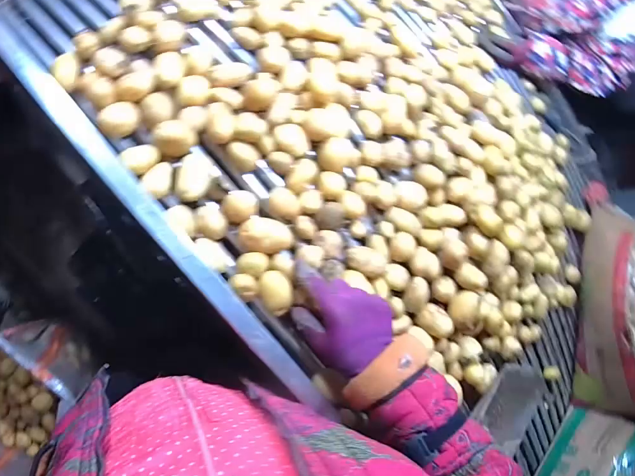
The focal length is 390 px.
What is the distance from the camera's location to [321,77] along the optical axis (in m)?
0.509

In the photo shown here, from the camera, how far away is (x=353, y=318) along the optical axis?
0.399 m

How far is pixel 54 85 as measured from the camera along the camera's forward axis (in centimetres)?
35.0

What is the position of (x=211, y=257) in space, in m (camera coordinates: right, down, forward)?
(-0.123, 0.022, 0.446)

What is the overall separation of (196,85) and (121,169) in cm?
15.0

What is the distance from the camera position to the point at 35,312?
3.142ft

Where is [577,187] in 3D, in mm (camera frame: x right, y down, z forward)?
(731, -167, 917)

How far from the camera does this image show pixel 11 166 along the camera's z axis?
3.121 feet

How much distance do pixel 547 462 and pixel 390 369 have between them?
66.4 centimetres

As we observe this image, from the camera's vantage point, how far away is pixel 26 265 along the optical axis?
3.162ft

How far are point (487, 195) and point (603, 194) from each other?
62.3 cm

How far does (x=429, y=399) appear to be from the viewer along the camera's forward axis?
14.57 inches

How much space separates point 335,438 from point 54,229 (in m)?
1.117

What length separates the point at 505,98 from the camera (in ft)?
2.309

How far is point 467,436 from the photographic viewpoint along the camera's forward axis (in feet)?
1.148

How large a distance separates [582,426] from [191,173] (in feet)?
3.151

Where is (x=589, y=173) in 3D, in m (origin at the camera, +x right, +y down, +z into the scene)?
(0.795, -0.215, 0.928)

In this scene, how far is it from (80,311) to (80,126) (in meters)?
0.858
